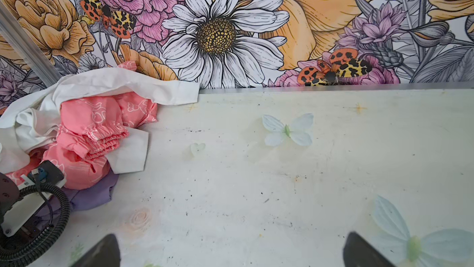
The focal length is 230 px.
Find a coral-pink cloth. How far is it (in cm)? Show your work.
Location: (97, 117)
Opposite edges: (64, 102), (114, 149)
Size in pixels = sqrt((114 - 64)**2 + (149 - 102)**2) = 69 px
Physical size ~ 13.3 cm
Distance = focal length * physical size / size in pixels = 230 * 13.3 / 69 = 44.3 cm
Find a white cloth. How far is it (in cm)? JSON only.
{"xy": [25, 128], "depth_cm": 42.3}
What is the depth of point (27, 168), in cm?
41.2
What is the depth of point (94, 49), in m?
0.67
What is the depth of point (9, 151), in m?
0.39
